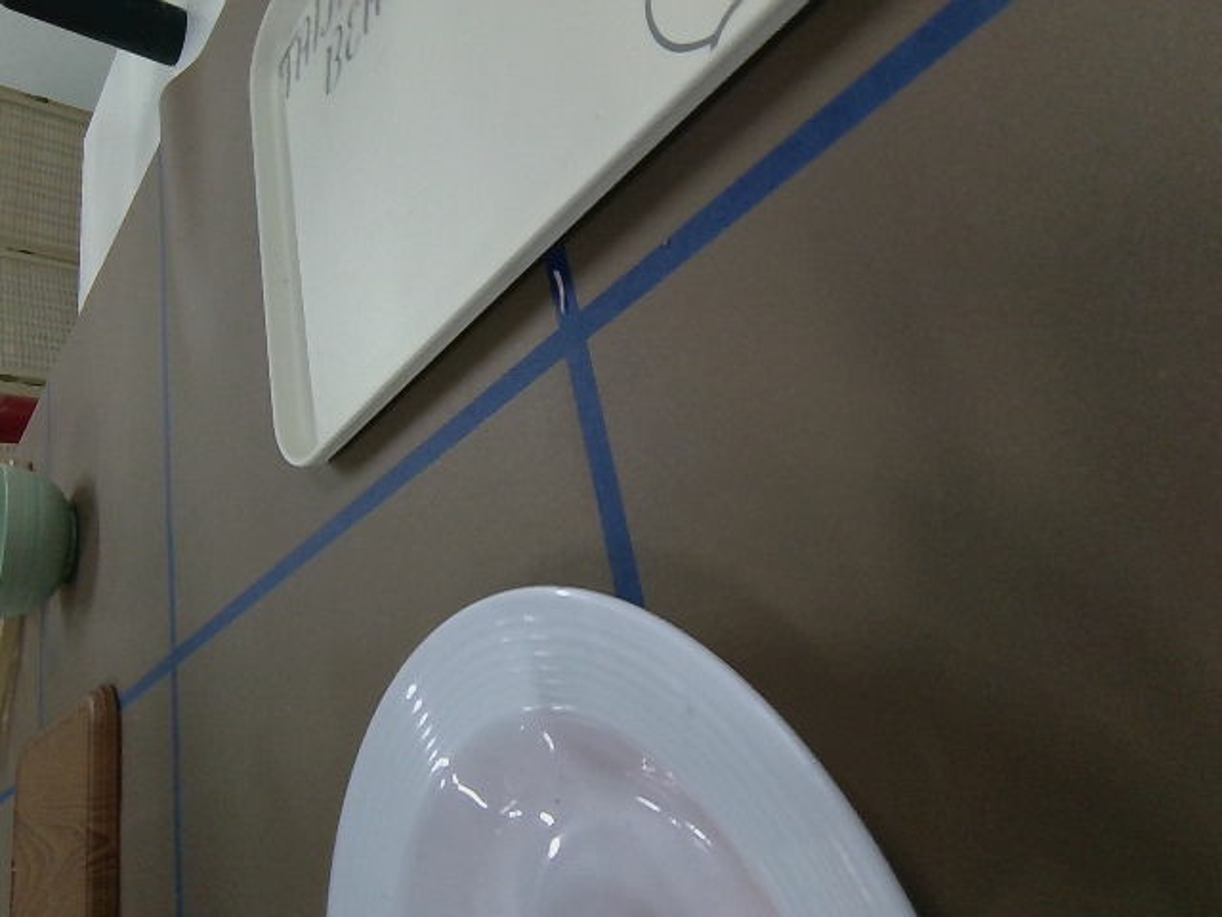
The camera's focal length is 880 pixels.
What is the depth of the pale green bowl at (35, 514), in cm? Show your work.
Actual span ≈ 10.9 cm
Opposite edges: (38, 476), (38, 606)
Span in the image = 606 - 476 = 130 px
Distance = focal length × actual span / span in the image = 880 × 10.9 / 130 = 73.8 cm
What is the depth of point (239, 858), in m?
0.431
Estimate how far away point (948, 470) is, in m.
0.174
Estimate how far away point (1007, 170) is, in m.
0.170
